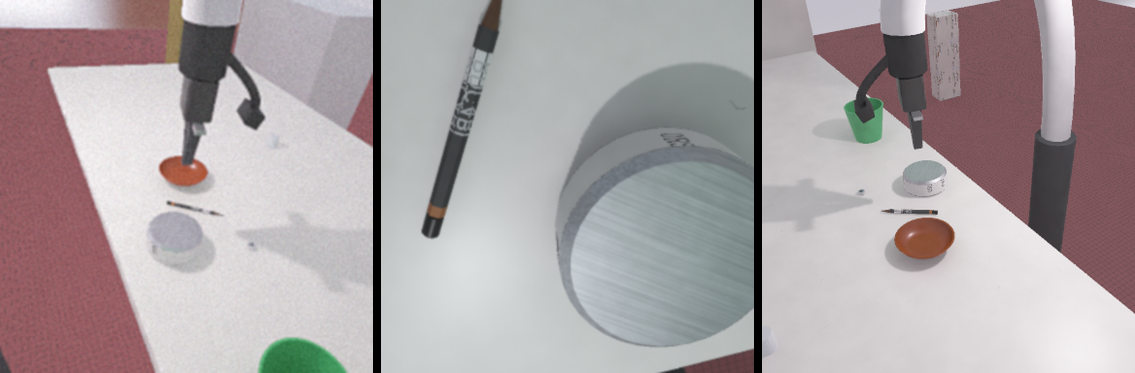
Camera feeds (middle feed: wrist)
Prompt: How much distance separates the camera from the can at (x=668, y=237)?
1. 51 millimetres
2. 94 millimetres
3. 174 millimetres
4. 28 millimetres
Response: 3.

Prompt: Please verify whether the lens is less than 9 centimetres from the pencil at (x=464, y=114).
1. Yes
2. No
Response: 2.

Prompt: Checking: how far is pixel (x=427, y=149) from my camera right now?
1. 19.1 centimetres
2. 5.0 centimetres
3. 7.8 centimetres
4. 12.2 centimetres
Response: 1.

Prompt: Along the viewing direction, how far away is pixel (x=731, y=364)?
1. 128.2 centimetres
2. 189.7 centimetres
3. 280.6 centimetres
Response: 1.

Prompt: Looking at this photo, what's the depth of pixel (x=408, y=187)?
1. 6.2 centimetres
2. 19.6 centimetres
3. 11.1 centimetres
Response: 2.

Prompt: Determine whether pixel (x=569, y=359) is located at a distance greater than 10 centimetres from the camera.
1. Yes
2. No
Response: 1.

